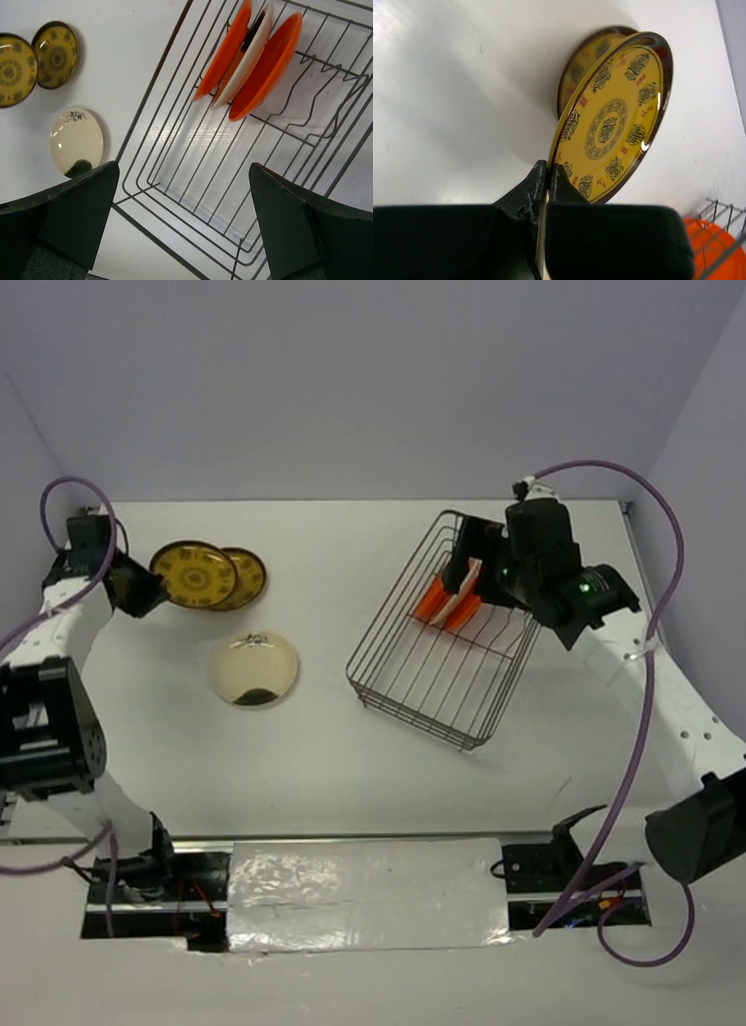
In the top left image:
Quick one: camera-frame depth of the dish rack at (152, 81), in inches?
about 16.8 in
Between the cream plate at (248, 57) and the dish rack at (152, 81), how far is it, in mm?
about 230 mm
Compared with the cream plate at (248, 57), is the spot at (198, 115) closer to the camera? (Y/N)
N
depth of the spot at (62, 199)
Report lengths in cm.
about 8.6 cm
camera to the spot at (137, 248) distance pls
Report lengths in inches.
about 17.6 in
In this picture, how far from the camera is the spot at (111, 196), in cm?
about 13.6 cm
